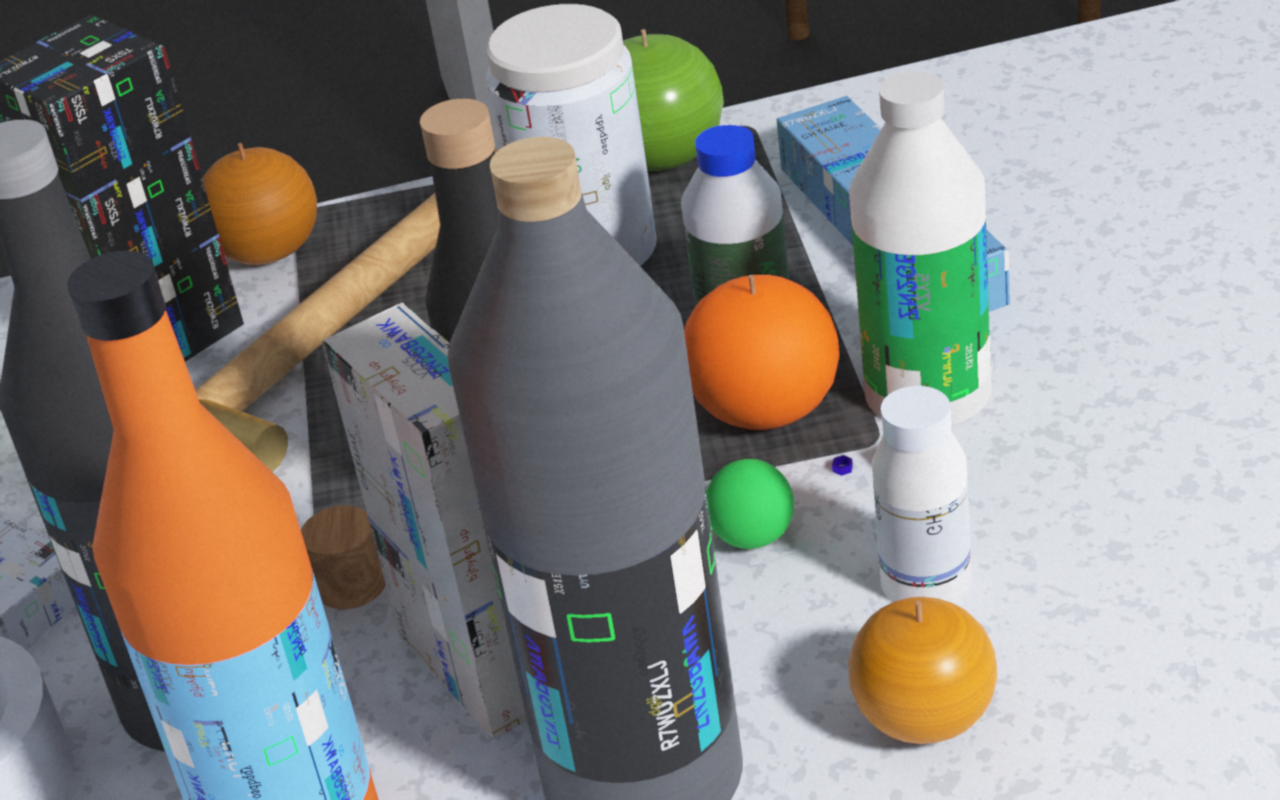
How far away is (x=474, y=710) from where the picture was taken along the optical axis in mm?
983

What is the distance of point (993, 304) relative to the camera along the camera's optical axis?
1180 millimetres

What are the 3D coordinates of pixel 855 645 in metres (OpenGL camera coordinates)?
(0.092, -0.104, -0.934)

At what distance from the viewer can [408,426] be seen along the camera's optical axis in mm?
880

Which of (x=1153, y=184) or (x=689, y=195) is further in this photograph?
(x=1153, y=184)

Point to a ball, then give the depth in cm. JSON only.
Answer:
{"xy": [750, 503], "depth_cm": 102.8}

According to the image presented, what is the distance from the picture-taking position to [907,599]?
0.938m

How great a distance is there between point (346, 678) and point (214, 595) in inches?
8.98

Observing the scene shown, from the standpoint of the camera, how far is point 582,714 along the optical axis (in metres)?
0.873

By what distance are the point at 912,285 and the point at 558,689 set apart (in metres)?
0.300

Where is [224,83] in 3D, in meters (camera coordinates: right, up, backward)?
(-0.570, 0.434, -3.015)

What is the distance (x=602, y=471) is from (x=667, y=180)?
21.78 inches

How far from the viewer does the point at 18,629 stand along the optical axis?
41.59 inches

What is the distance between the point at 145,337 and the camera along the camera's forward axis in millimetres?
760

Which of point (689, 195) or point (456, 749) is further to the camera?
point (689, 195)

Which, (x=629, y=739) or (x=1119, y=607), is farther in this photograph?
(x=1119, y=607)

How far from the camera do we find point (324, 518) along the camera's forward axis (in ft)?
3.471

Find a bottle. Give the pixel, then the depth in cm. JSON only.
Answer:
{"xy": [921, 499], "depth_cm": 96.7}

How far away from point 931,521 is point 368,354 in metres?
0.260
